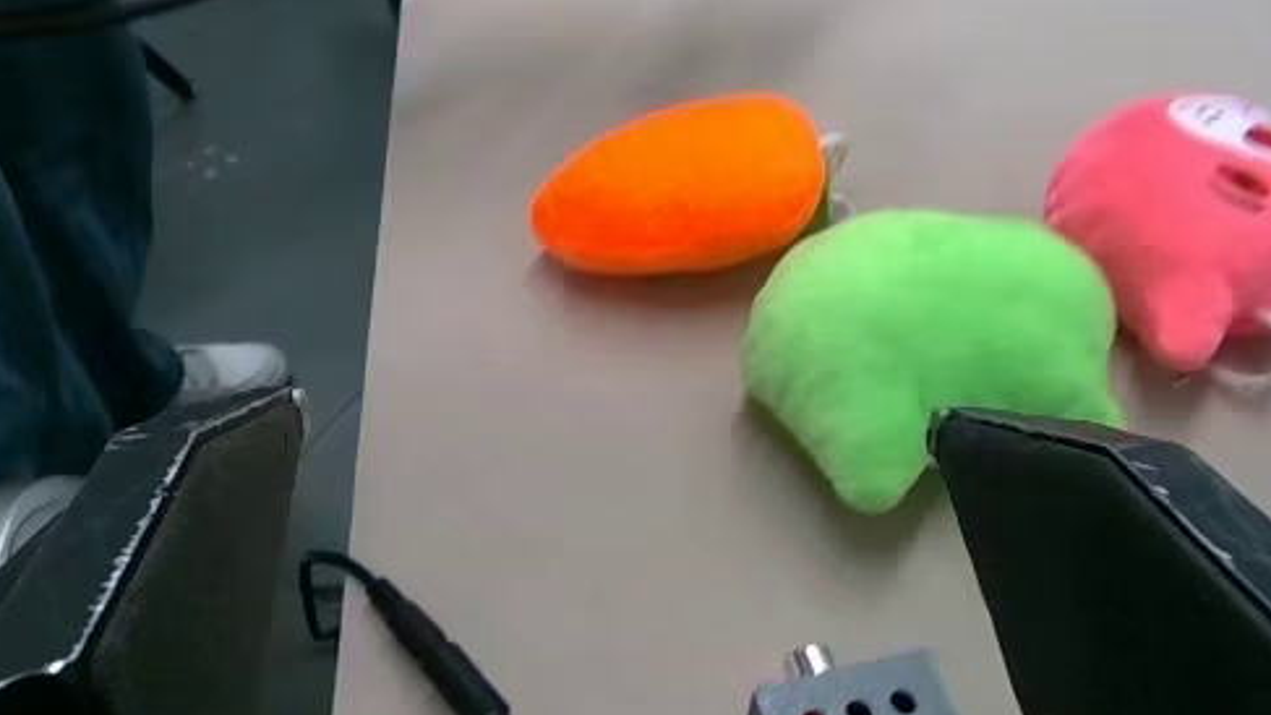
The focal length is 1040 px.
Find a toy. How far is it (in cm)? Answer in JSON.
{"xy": [679, 183], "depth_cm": 31.4}
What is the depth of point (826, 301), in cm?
27.1
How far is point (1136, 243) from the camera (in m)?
0.295
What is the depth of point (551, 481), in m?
0.287
